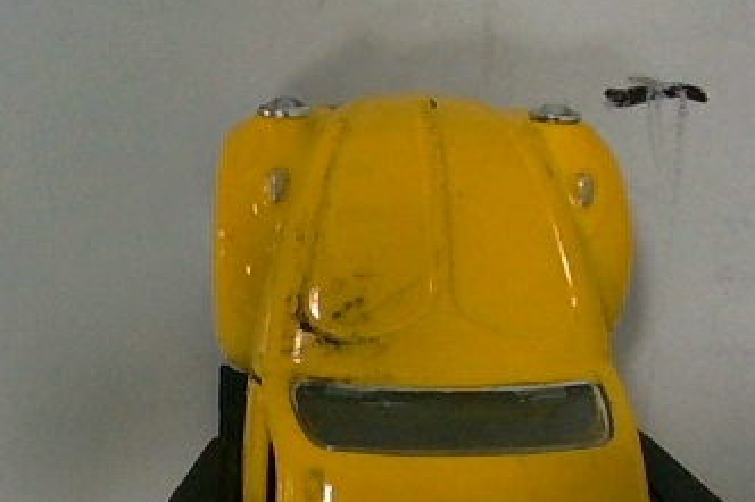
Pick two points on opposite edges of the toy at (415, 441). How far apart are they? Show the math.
Actual size ~ 3.6 cm
Endpoints: (244, 444), (637, 438)
Size in pixels = sqrt((637 - 244)**2 + (444 - 438)**2) = 393 px
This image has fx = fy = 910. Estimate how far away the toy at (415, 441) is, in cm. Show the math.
Distance from the camera = focal length * actual size / size in pixels = 910 * 3.6 / 393 = 8.3 cm
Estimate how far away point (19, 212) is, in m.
0.117
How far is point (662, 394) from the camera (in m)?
0.121
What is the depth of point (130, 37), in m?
0.123
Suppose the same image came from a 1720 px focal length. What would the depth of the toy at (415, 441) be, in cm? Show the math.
Distance from the camera = focal length * actual size / size in pixels = 1720 * 3.6 / 393 = 15.8 cm
